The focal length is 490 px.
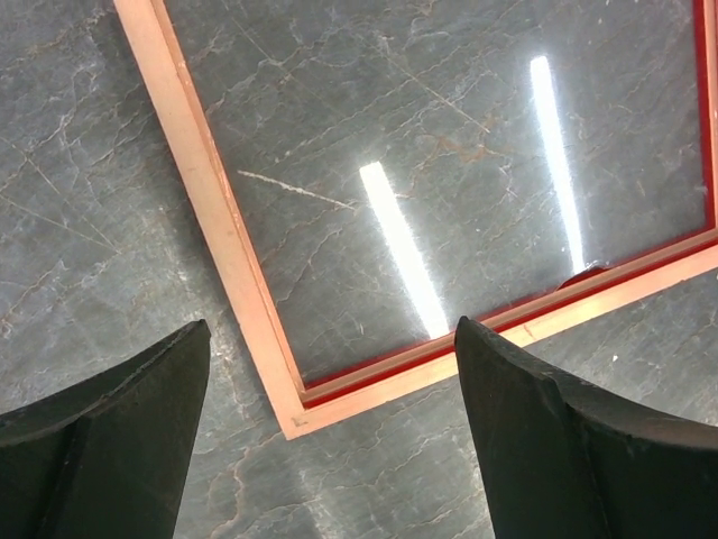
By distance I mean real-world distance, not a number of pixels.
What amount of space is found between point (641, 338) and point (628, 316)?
0.074ft

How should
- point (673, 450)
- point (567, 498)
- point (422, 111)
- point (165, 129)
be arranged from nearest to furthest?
point (673, 450) → point (567, 498) → point (165, 129) → point (422, 111)

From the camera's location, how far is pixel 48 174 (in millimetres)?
230

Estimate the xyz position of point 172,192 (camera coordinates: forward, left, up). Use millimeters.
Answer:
(247, 97, 40)

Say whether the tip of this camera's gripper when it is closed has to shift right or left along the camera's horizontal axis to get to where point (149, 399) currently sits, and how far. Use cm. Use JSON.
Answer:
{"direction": "left", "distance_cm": 3.6}

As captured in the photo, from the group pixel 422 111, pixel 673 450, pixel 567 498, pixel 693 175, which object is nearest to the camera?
pixel 673 450

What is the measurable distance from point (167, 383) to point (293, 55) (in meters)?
0.19

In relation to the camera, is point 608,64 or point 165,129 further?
point 608,64

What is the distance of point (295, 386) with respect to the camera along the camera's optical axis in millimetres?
272

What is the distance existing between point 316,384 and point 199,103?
0.17 meters

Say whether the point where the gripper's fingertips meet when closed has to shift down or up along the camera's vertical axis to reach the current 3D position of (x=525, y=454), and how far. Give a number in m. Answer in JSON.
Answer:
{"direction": "down", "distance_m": 0.018}

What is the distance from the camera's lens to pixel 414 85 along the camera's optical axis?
0.27 meters

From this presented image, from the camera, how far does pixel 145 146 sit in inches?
9.38

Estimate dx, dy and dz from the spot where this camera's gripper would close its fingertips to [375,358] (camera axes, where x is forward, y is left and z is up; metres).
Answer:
(0.151, -0.018, -0.036)

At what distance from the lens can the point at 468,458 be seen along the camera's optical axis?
1.106ft

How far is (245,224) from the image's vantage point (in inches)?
10.24

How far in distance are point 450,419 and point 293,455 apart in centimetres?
10.6

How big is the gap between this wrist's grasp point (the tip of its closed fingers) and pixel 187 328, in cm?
4.3

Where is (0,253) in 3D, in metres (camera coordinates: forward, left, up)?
(0.232, 0.178, 0.008)

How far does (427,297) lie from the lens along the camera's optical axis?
29.9cm

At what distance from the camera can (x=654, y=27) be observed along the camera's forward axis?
0.970 feet

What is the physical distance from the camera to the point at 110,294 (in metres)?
0.25

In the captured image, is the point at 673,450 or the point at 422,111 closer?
the point at 673,450

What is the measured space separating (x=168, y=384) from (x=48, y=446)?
0.152ft

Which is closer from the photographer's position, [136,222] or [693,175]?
[136,222]

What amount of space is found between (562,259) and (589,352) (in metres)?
0.07

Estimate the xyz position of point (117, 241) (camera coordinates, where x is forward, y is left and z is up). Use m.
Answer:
(0.245, 0.125, 0.014)
